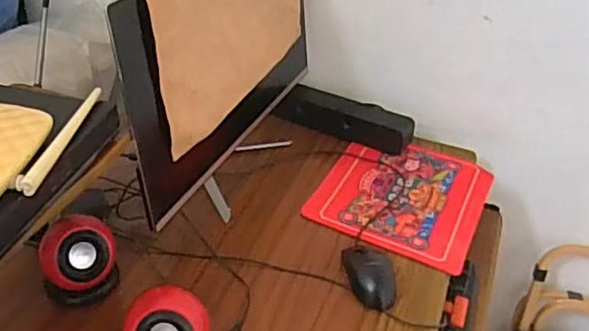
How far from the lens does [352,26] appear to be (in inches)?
45.67

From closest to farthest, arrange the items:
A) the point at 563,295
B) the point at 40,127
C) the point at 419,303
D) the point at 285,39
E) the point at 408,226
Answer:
the point at 40,127 → the point at 419,303 → the point at 408,226 → the point at 285,39 → the point at 563,295

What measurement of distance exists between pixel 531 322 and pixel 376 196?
54.0cm

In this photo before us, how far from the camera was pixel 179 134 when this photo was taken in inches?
32.06

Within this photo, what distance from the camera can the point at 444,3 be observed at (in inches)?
43.48

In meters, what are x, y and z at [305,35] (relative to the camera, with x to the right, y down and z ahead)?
(0.020, -0.257, 1.200)

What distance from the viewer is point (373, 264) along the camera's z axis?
34.32 inches

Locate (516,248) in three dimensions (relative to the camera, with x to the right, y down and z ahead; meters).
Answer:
(0.455, 0.170, 1.335)

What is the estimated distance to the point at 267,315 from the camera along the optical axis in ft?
2.702

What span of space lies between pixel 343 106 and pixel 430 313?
1.517 ft

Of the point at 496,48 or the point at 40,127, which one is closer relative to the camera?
the point at 40,127

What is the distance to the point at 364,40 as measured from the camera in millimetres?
1166

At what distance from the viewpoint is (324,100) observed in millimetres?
1198

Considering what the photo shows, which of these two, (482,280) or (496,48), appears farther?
(496,48)

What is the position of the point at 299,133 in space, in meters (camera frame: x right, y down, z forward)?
(0.009, -0.064, 1.217)

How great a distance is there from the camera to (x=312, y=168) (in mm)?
1110

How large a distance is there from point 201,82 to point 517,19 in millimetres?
582

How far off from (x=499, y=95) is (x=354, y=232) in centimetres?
42.9

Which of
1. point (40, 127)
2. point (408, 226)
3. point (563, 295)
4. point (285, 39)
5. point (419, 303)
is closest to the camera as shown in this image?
point (40, 127)

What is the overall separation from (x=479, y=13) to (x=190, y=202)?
605 mm

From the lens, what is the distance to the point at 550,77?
1.142 meters

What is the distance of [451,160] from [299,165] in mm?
277

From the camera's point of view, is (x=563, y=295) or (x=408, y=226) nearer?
(x=408, y=226)
